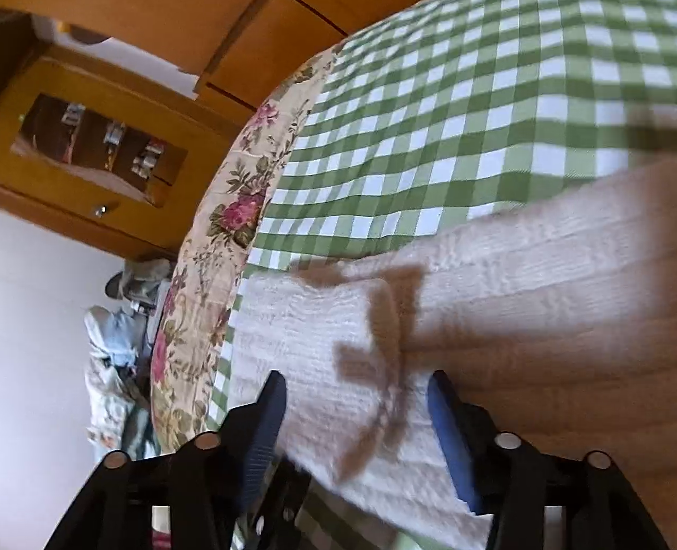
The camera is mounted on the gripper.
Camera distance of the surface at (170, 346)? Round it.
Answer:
32 centimeters.
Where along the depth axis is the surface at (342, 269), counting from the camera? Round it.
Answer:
18 centimeters.
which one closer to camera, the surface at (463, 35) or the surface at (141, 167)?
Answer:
The surface at (463, 35).
